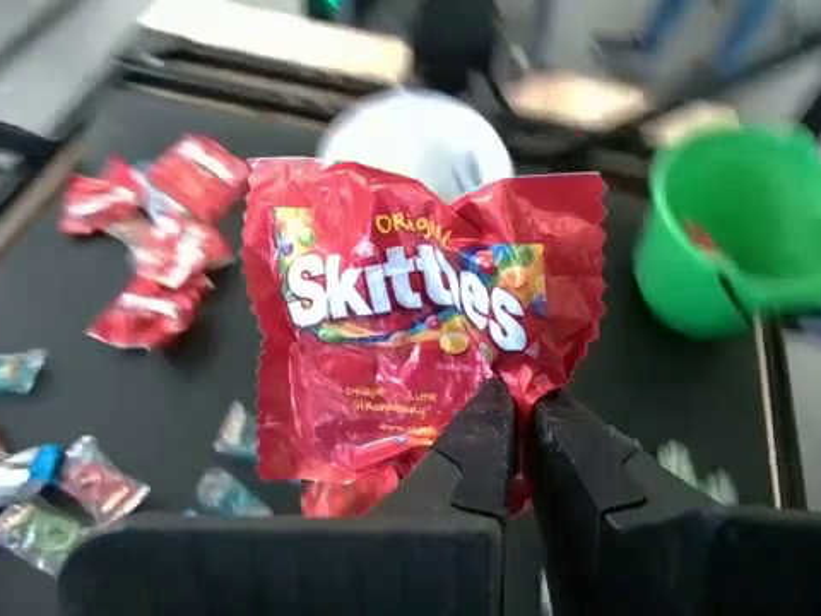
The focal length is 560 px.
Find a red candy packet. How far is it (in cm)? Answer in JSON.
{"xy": [421, 296], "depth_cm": 11.3}
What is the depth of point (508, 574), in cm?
39.2
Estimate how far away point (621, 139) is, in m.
0.575
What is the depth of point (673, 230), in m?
0.408
